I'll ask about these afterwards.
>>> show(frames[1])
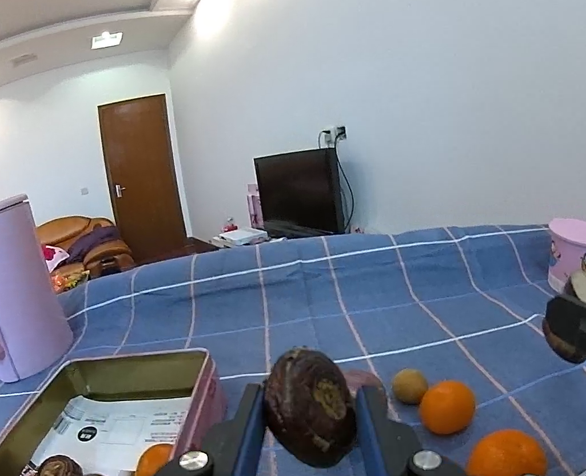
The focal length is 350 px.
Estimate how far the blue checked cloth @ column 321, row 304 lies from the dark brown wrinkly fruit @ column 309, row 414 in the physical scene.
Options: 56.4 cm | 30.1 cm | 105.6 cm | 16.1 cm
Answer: 30.1 cm
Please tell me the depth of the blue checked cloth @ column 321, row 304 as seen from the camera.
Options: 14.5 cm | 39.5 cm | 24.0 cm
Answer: 39.5 cm
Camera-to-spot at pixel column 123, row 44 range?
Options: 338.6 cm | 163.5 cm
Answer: 338.6 cm
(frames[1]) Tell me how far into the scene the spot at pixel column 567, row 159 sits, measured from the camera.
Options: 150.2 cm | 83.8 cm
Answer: 83.8 cm
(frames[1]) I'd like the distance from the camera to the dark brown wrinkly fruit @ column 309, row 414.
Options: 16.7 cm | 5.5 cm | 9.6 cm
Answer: 9.6 cm
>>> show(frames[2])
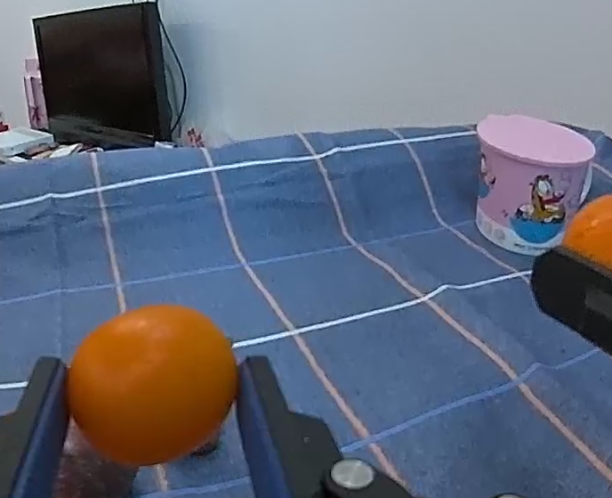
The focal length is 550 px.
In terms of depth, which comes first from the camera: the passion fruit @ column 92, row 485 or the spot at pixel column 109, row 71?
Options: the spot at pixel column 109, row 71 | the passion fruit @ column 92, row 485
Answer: the passion fruit @ column 92, row 485
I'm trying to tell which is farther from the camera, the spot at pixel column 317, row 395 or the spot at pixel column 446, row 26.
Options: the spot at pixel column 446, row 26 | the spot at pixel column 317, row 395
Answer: the spot at pixel column 446, row 26
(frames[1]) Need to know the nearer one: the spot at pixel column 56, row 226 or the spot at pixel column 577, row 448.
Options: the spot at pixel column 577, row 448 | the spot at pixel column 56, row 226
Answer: the spot at pixel column 577, row 448
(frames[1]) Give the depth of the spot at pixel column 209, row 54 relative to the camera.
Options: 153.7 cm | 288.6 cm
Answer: 288.6 cm
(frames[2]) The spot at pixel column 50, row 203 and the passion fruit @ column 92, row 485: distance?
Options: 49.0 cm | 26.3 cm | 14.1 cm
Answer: 26.3 cm
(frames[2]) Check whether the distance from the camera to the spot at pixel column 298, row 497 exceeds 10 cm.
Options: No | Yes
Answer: No
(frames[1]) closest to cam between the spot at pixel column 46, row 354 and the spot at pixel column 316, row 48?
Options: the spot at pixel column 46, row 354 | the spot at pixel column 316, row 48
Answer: the spot at pixel column 46, row 354
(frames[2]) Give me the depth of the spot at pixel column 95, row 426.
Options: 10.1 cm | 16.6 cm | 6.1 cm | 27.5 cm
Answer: 10.1 cm
